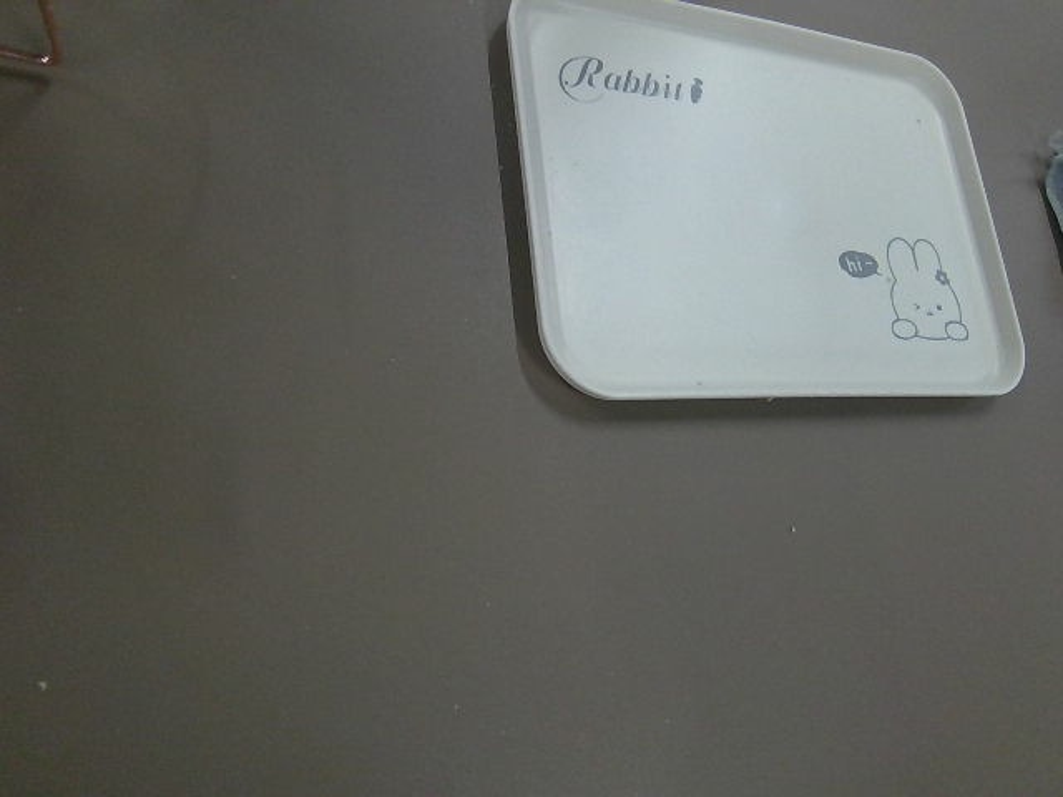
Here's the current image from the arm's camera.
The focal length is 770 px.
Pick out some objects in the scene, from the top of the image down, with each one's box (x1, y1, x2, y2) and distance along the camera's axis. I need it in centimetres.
- white rectangular tray: [508, 0, 1025, 398]; 40.6 cm
- copper wire object: [0, 0, 61, 66]; 30.0 cm

